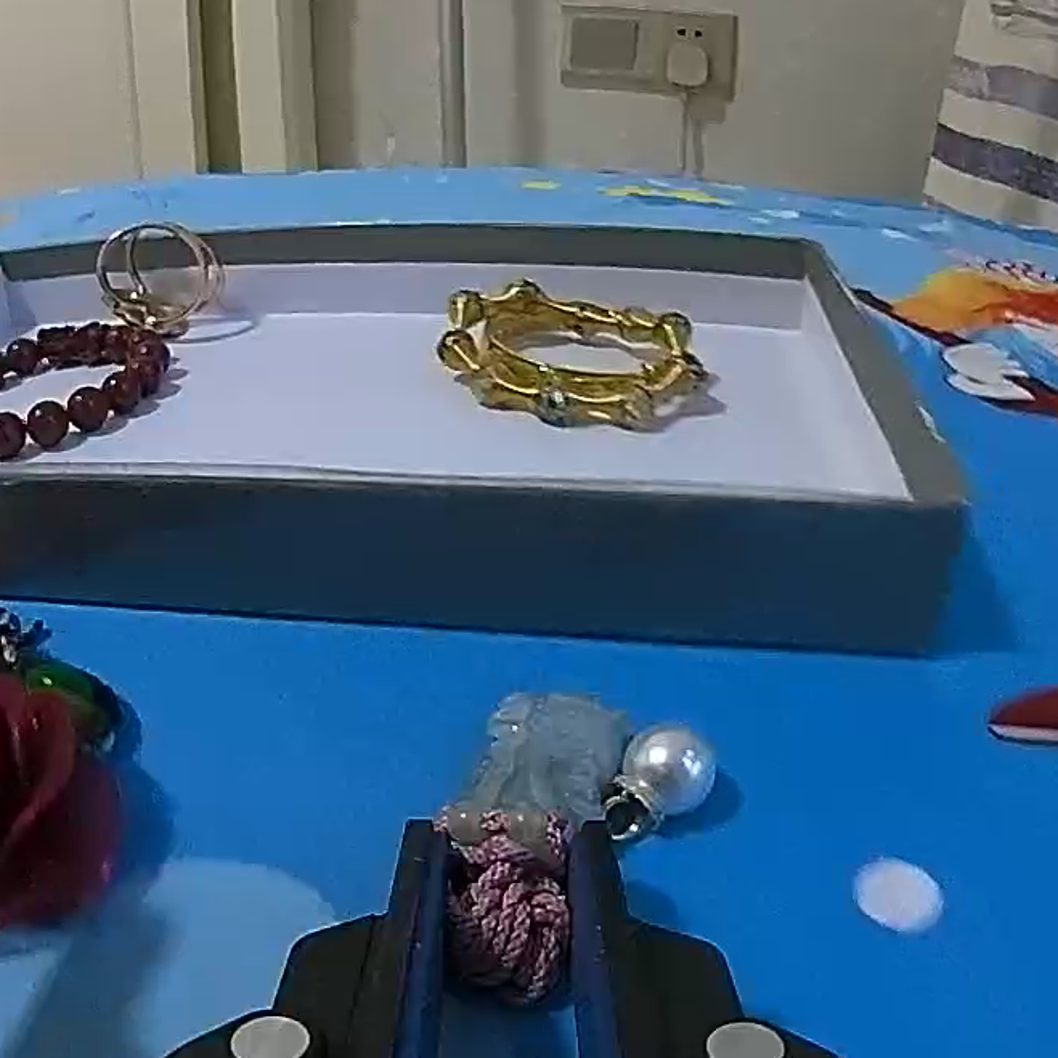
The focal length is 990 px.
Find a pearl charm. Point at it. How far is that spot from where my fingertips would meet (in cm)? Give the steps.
Where the fingertips would meet: at (512, 888), depth: about 12.9 cm
Pearl charm: at (671, 768), depth: about 13.6 cm
Ahead = object depth - fingertip depth = 13.6 - 12.9 = 0.7 cm
Right of the fingertips: about 2.2 cm
Down from the fingertips: about -1.5 cm
Total distance = sqrt(ahead^2 + right^2 + down^2) = sqrt(0.7^2 + 2.2^2 + (-1.5)^2) = 2.8 cm
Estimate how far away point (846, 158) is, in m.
0.89
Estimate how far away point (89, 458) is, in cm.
23.9
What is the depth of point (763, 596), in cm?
16.8
